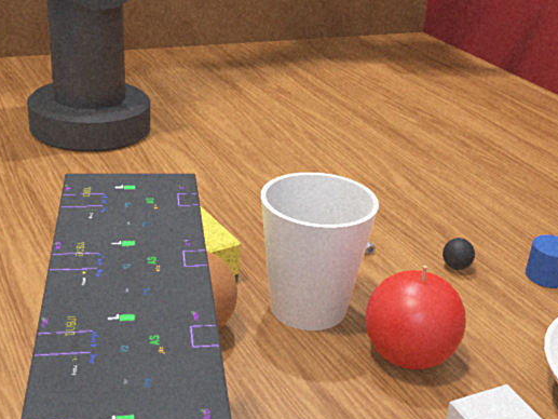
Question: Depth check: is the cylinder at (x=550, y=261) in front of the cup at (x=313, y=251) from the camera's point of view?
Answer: No.

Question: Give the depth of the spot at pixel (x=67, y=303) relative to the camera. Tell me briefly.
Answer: The depth is 276 mm.

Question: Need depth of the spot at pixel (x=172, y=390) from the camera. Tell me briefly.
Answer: Roughly 240 mm.

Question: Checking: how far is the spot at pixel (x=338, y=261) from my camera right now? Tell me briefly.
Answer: The depth is 486 mm.

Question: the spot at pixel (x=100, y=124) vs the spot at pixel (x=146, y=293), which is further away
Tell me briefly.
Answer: The spot at pixel (x=100, y=124) is more distant.

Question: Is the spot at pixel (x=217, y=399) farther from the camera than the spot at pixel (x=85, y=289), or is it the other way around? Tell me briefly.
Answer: The spot at pixel (x=85, y=289) is farther.

